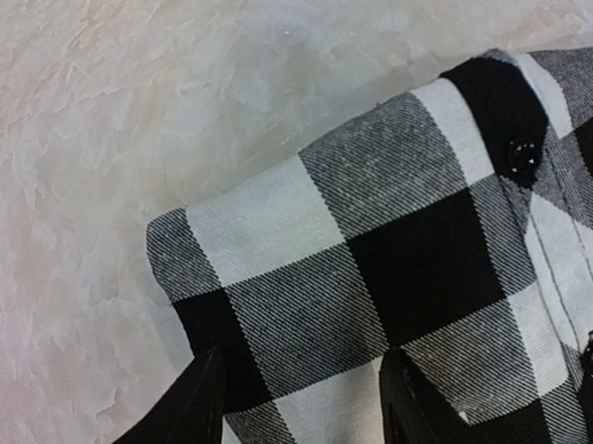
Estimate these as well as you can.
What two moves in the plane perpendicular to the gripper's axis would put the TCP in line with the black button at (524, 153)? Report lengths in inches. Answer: right: 2.7, up: 1.9
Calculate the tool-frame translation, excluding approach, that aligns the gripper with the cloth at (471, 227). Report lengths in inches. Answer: right: 1.9, up: 1.1
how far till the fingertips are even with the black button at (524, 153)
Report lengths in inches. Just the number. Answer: 1.3
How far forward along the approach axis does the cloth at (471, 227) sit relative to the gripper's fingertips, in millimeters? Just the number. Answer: 24
